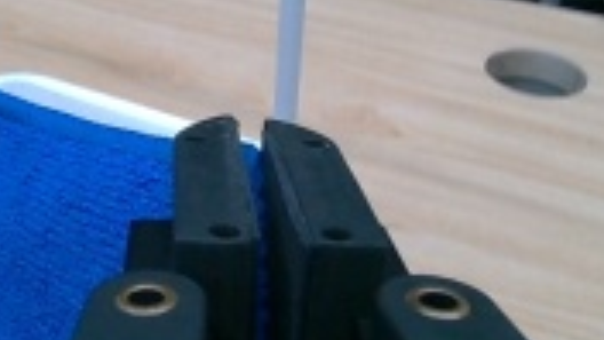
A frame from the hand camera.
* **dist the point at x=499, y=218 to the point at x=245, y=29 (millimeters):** 191
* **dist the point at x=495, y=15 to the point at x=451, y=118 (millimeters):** 123
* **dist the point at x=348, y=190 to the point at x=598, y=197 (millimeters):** 265
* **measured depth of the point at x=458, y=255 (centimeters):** 29.4
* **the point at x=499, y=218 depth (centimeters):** 31.3
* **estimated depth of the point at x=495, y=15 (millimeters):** 463
